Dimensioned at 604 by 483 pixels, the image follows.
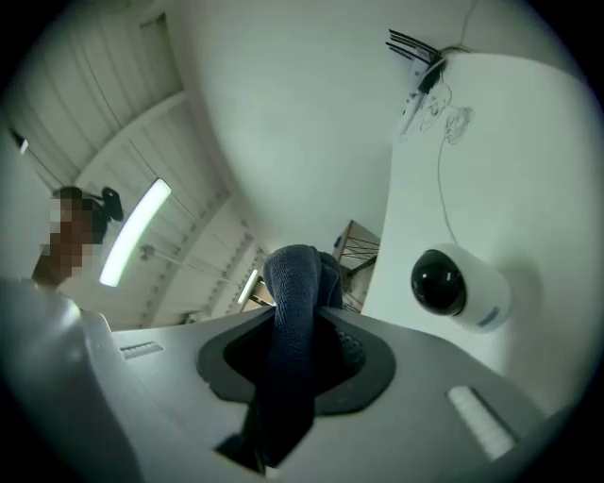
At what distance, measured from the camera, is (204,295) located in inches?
106.64

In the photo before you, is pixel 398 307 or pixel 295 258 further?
pixel 398 307

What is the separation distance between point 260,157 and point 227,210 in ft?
5.352

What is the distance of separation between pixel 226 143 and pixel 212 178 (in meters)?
0.838

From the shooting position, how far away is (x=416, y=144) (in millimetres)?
368

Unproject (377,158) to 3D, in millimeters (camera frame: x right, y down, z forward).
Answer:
(519, -532, 828)

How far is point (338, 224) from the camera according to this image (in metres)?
1.650

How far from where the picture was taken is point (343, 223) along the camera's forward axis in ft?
5.228

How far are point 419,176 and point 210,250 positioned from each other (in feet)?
9.972

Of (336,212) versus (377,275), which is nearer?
(377,275)

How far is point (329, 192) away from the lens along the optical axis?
130.3 centimetres

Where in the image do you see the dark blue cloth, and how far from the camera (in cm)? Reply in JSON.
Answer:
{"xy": [293, 350], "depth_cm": 7.5}

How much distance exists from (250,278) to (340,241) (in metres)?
3.191

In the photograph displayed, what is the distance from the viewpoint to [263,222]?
2549 millimetres

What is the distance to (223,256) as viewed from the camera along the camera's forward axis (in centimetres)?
295.7

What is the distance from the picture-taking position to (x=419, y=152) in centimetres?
34.0

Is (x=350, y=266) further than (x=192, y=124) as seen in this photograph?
Yes

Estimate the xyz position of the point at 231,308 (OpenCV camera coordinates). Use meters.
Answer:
(-2.168, 2.236, 3.972)
